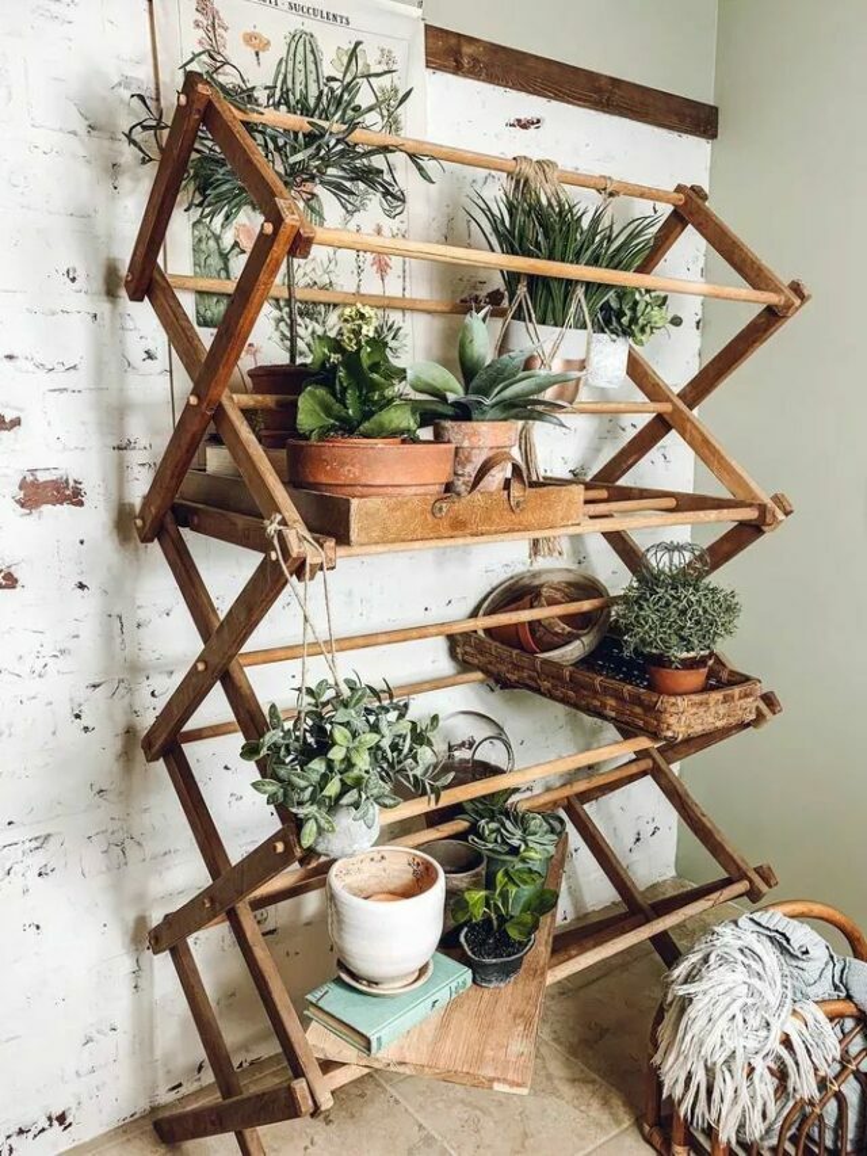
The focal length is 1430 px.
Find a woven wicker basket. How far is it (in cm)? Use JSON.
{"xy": [618, 691], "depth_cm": 218.7}
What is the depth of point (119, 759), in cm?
211.7
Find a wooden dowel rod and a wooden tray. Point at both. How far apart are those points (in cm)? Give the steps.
Wooden dowel rod: pixel (535, 267), depth ≈ 190.5 cm
Wooden tray: pixel (401, 511), depth ≈ 172.7 cm
Offset in the image plane ≈ 37.6 cm
Depth offset = 190.5 − 172.7 = 17.8 cm
Straight-line distance = √(offset in the image plane² + depth offset²) = √(37.6² + 17.8²) = 41.6 cm
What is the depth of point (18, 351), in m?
1.95
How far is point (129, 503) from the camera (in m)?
2.07
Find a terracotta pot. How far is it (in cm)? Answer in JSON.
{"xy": [370, 466], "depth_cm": 171.7}
